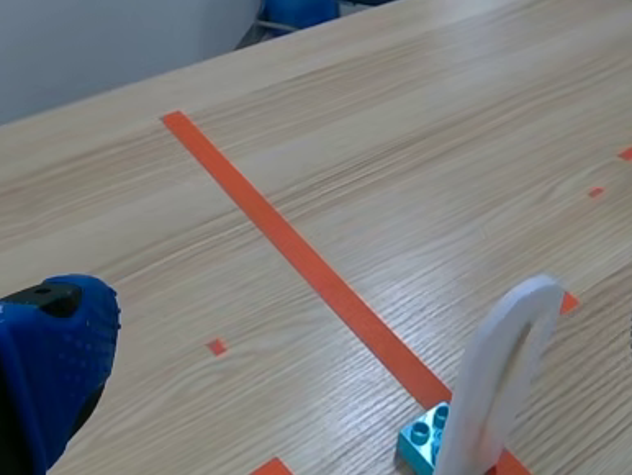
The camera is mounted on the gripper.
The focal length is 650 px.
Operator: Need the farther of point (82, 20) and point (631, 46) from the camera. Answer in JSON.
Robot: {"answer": "point (82, 20)"}
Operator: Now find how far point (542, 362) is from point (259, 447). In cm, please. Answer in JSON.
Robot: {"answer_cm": 17.2}
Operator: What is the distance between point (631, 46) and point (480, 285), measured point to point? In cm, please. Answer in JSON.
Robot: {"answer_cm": 38.8}
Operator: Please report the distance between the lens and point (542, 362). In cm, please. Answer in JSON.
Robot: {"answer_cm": 37.3}
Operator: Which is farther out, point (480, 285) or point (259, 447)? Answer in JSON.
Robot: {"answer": "point (480, 285)"}
